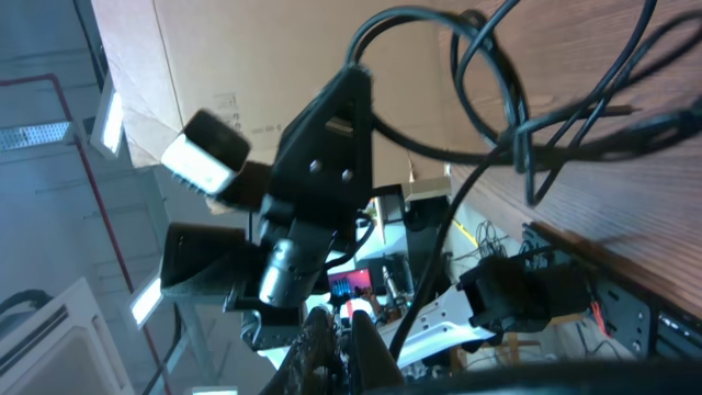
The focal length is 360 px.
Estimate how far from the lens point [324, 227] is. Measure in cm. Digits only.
22.1
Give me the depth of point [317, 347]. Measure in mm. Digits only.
70
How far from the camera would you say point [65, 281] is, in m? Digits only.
2.981
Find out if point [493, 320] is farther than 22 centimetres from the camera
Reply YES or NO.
YES
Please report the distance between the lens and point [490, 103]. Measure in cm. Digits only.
66.3
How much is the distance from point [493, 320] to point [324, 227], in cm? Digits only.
28.8
